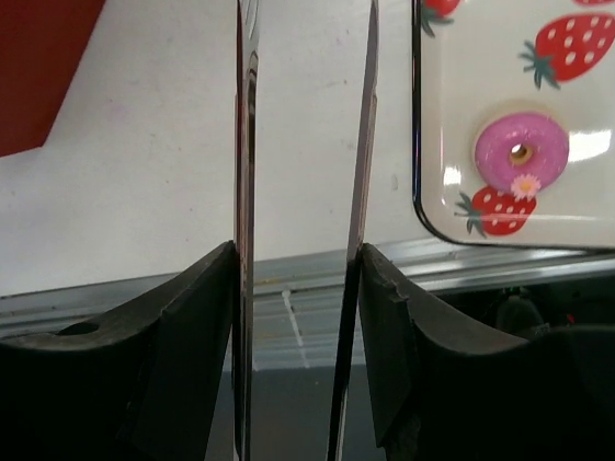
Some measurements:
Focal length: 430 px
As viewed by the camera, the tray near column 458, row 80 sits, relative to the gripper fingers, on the right.
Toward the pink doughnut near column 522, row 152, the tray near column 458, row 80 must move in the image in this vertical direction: down.
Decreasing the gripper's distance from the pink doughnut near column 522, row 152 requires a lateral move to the right.
